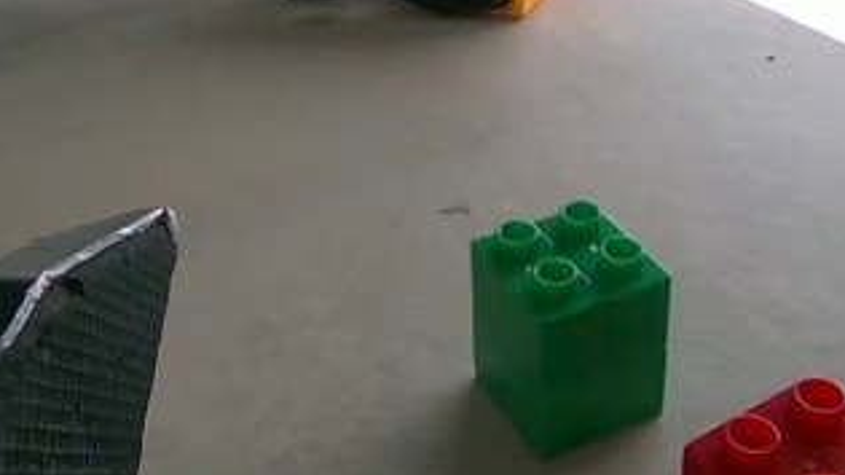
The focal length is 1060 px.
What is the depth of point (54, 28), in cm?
42.4
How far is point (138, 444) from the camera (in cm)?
9.1
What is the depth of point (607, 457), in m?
0.218
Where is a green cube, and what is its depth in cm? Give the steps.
Pixel: (572, 296)
Edge pixels: (571, 202), (571, 446)
Size in the image = 446 − 202 = 244 px
True size ≈ 5.1 cm
Depth = focal length × true size ÷ size in the image = 1060 × 5.1 ÷ 244 = 22.2 cm
